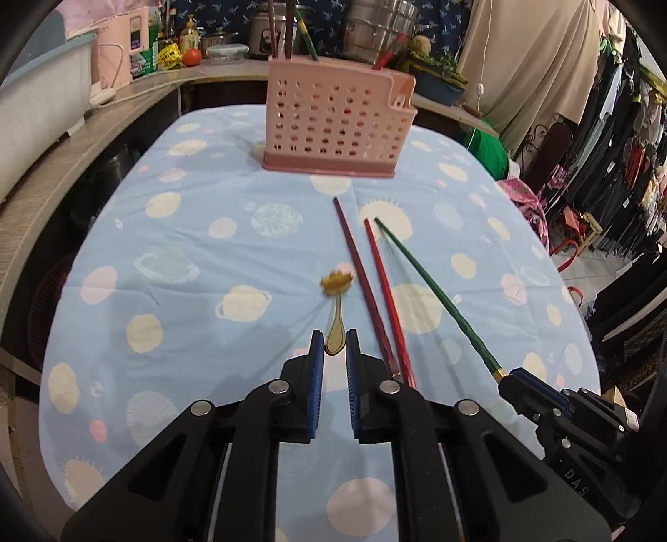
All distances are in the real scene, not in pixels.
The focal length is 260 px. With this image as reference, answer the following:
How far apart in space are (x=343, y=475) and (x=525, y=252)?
0.377m

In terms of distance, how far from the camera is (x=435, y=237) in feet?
0.925

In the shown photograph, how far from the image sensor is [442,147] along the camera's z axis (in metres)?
0.484

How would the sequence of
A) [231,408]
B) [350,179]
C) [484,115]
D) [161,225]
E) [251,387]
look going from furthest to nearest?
[484,115]
[350,179]
[161,225]
[251,387]
[231,408]

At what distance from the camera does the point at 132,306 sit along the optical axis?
165mm

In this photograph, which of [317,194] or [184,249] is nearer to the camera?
[184,249]

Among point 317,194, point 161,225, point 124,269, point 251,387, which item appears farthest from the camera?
point 317,194

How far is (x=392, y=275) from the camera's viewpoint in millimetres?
237

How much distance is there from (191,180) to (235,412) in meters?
0.292

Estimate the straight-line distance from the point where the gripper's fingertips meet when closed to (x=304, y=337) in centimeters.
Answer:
6.2

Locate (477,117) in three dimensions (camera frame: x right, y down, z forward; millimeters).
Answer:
(599, -636, 805)

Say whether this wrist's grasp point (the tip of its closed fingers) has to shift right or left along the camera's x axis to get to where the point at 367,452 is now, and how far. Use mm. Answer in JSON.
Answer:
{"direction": "right", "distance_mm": 23}

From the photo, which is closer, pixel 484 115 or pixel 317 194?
pixel 317 194

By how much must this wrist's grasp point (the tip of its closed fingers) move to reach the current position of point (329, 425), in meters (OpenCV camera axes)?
(-0.003, 0.070, 0.020)

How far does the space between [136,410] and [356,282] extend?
211mm

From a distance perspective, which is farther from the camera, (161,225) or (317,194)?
(317,194)

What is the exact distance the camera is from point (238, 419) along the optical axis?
0.200 feet

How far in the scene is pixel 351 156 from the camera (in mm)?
304

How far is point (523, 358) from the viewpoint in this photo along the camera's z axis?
0.205 metres

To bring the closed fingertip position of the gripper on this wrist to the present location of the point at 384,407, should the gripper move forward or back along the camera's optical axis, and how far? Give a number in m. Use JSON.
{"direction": "back", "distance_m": 0.057}

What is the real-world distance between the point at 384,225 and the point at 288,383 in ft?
0.728

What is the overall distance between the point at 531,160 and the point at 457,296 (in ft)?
4.887

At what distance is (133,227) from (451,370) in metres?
0.340

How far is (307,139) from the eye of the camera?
279 millimetres

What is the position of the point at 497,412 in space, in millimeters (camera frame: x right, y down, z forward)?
(145, 126, 168)

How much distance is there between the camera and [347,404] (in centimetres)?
16.1

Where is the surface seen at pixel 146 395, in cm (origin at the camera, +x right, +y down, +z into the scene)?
(-13.5, 8.9, 13.1)
